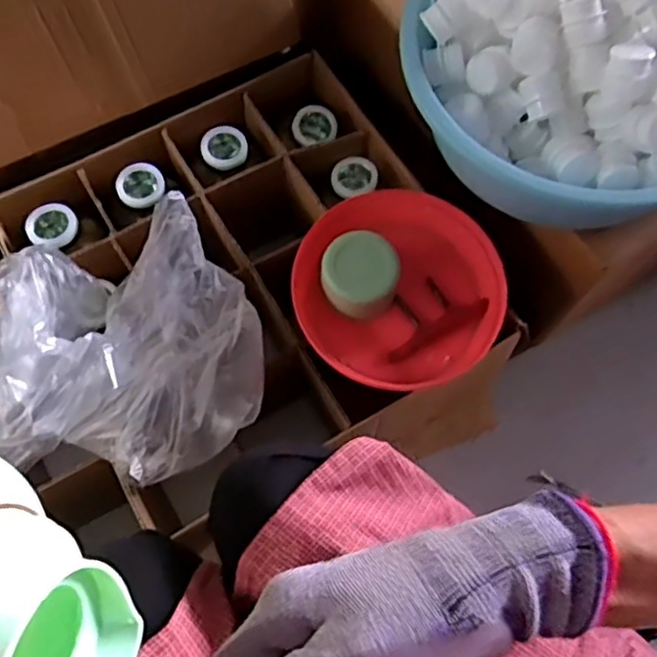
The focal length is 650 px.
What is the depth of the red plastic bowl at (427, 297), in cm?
74.8
